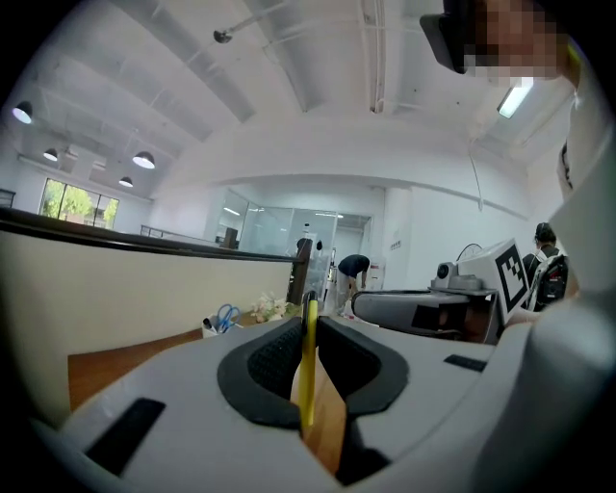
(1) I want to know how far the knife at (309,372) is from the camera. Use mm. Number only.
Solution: 90
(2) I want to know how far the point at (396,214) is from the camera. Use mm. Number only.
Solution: 2234
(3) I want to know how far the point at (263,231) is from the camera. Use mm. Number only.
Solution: 4185
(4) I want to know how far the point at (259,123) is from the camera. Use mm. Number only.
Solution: 2369
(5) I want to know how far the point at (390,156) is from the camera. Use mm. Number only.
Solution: 1555
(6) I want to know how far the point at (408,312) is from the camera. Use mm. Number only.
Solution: 103
